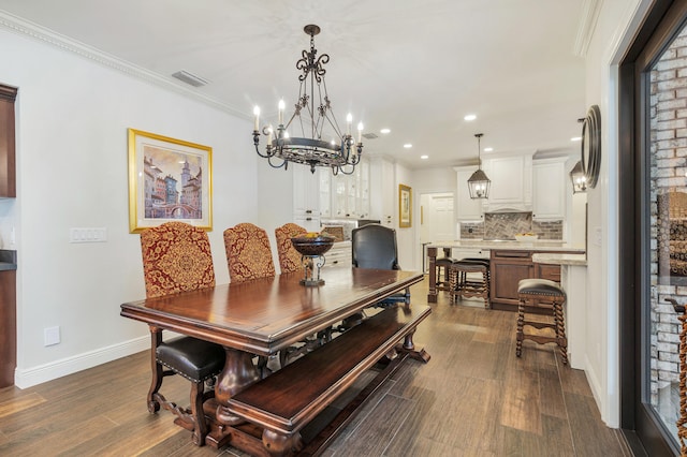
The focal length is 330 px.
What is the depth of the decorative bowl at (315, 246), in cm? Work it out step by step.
Edges: (291, 243), (334, 241)
Real size ≈ 29.8 cm
Apparent size = √((334 - 291)² + (243 - 241)²) = 43 px
Depth = focal length · real size / apparent size = 330 · 29.8 / 43 = 228.7 cm
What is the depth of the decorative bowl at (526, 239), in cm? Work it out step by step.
Edges: (515, 238), (538, 239)
Real size ≈ 36.0 cm
Apparent size = √((538 - 515)² + (239 - 238)²) = 23 px
Depth = focal length · real size / apparent size = 330 · 36.0 / 23 = 516.5 cm
